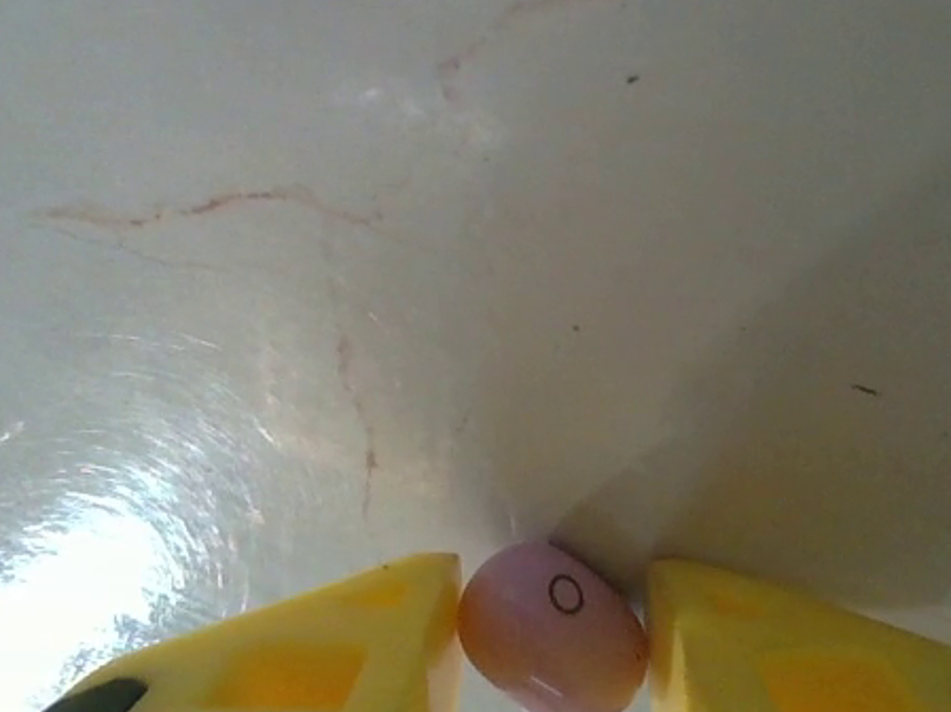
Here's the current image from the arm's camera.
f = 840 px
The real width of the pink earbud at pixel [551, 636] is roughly 2 centimeters.
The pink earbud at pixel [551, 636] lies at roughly 9 centimeters from the camera.
